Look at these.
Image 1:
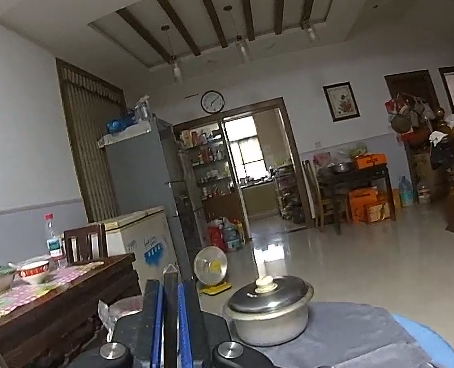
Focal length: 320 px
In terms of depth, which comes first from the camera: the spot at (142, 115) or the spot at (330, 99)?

the spot at (142, 115)

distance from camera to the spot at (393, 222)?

3.63m

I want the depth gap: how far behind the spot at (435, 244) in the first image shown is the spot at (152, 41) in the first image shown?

0.92m

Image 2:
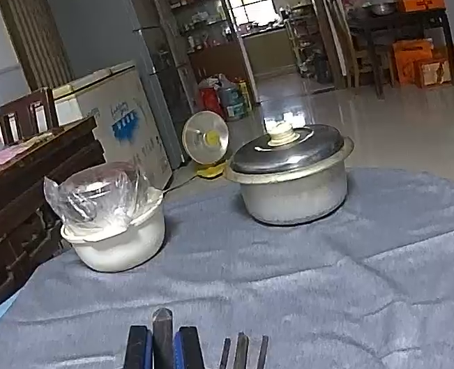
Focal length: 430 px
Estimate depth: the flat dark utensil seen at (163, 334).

0.12m

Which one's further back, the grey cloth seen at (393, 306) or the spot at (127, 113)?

the spot at (127, 113)

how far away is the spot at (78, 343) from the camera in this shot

0.50m

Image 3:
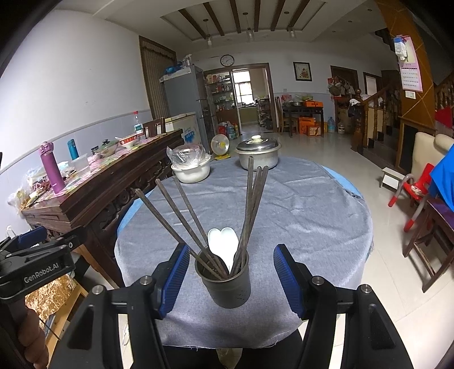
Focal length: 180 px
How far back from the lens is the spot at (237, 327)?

0.23m

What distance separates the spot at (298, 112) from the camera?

3.73m

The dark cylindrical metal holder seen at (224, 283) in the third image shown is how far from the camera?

0.22m

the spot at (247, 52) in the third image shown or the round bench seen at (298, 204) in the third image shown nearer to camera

the round bench seen at (298, 204) in the third image shown

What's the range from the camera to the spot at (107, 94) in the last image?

1.35m

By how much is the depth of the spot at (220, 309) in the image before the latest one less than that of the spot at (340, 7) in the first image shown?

2.92m

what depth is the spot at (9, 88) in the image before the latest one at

2.32m

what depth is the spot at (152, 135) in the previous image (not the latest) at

2.78m

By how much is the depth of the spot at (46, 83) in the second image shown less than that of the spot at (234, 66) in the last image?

0.94m

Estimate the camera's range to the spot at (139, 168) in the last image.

0.70m

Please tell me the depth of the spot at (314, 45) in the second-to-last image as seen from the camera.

4.86m

